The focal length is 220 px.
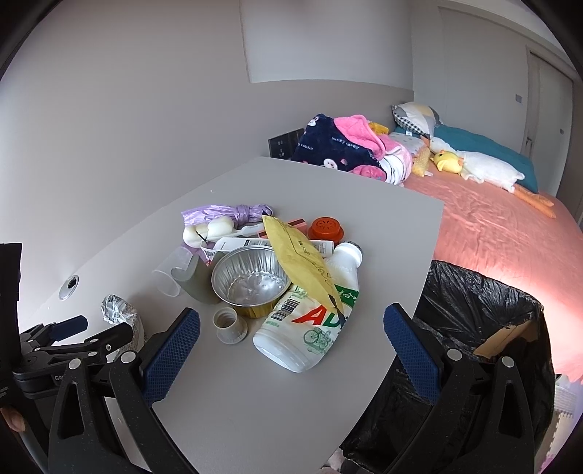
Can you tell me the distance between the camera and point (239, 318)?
19.6 cm

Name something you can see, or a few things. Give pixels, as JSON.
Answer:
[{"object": "bin", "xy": [485, 310]}]

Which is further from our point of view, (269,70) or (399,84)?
(399,84)

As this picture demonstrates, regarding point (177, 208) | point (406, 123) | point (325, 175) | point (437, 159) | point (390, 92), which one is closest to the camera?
point (177, 208)

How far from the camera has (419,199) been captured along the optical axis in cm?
36.3

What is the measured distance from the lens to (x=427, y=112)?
4.566 ft

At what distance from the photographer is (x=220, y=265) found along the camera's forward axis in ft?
0.75

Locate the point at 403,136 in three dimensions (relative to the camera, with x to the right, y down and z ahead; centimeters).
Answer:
(82.7, -80.6, 136.6)

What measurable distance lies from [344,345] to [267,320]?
76 millimetres

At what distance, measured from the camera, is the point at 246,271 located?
0.26m

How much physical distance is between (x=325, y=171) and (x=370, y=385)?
42.9 cm

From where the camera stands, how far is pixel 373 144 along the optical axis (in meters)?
0.57

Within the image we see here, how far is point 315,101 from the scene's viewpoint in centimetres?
69.6

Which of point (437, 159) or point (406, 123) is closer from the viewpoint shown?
point (437, 159)

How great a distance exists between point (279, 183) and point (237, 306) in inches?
12.00

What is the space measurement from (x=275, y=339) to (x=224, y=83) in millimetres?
543

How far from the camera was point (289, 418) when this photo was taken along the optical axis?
0.464 ft

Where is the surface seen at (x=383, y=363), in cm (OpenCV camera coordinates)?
(8.2, 10.6, 16.9)
